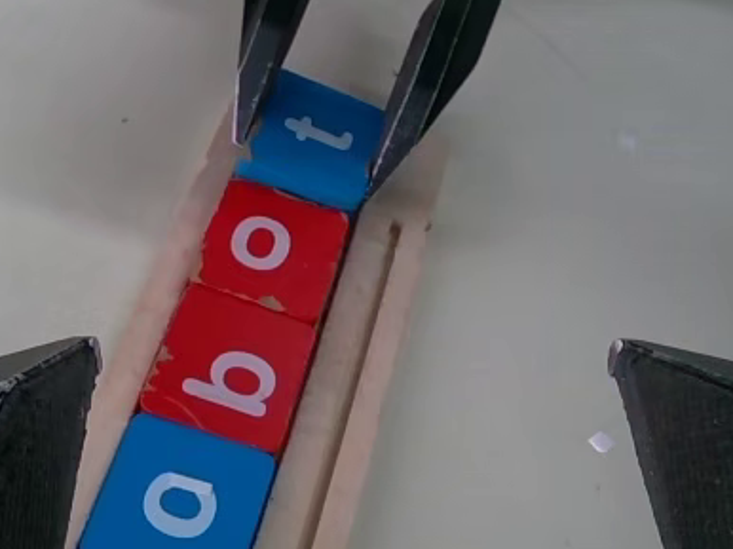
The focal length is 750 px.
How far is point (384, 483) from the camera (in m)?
0.160
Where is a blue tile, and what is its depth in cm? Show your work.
Location: (177, 511)
Opposite edges: (105, 482), (255, 532)
Size in the image = sqrt((255 - 105)^2 + (532 - 482)^2) = 158 px
Physical size ≈ 3.0 cm
Distance from the camera = focal length * physical size / size in the image = 750 * 3.0 / 158 = 14.2 cm
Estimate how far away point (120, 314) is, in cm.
17.0
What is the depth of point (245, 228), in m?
0.172
